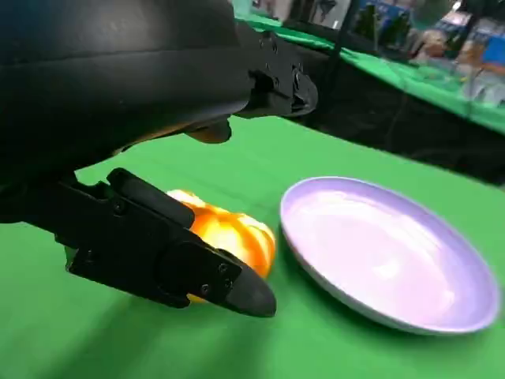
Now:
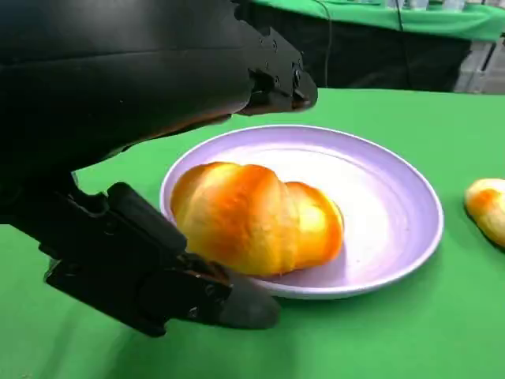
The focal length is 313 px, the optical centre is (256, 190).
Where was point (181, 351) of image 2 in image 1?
[288, 333]
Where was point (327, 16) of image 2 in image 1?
[404, 88]
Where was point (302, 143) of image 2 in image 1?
[380, 200]
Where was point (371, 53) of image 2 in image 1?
[434, 131]
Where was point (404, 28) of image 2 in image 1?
[471, 118]
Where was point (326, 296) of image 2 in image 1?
[405, 326]
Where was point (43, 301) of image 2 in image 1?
hidden
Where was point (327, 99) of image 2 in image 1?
[395, 165]
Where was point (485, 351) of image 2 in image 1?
out of view
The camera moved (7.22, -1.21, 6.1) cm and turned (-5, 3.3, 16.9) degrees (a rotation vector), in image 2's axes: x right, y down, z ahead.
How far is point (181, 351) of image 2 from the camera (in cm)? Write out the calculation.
In image 1: (288, 333)
Lens distortion: small
With the camera's turn undone = (288, 333) rotated by (5, -3.3, -16.9) degrees = (304, 289)
Shift in x = 304 - 181 = 123 px
Pixels from centre = 304 - 256 = 48 px
Depth = (focal length · move right - pixels from centre · move ahead) / shift = (313 · 7.22 - 48 · 6.1) / 123 = (2259.86 - 292.8) / 123 = 1967.06 / 123 = 16.0 cm
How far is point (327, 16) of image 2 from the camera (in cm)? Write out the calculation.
In image 1: (404, 88)
Lens distortion: small
With the camera's turn undone = (404, 88) rotated by (5, -3.3, -16.9) degrees = (348, 23)
Shift in x = 348 - 327 = 21 px
Pixels from centre = 348 - 256 = 92 px
Depth = (focal length · move right - pixels from centre · move ahead) / shift = (313 · 7.22 - 92 · 6.1) / 21 = (2259.86 - 561.2) / 21 = 1698.66 / 21 = 80.9 cm
